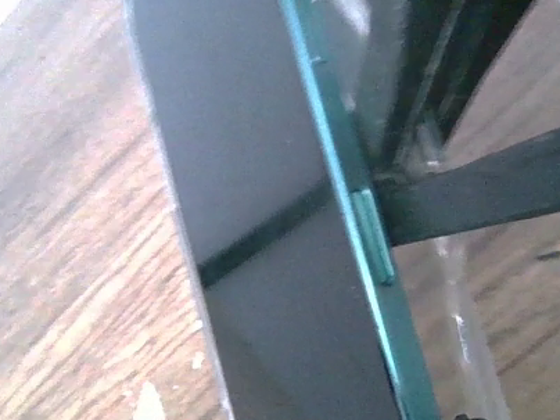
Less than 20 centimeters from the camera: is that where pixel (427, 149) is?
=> yes
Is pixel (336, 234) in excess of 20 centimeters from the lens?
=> no
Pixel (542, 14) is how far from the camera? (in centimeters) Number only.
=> 20.1
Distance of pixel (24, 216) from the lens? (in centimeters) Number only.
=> 35.0
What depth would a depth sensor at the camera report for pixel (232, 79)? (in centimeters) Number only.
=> 12.4
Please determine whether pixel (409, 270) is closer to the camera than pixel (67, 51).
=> yes
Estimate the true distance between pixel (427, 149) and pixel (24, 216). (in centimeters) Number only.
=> 31.3
